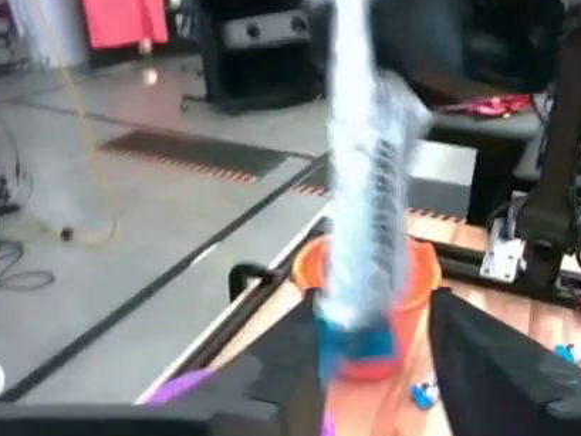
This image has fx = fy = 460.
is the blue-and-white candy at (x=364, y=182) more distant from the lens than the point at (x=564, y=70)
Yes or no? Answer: No
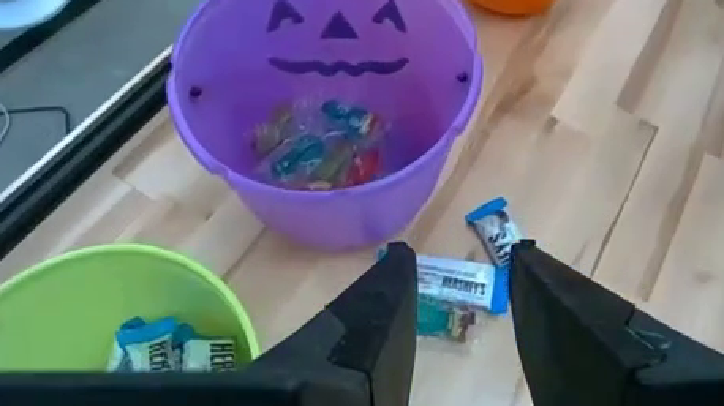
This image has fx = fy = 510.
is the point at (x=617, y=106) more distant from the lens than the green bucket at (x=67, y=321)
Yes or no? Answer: Yes
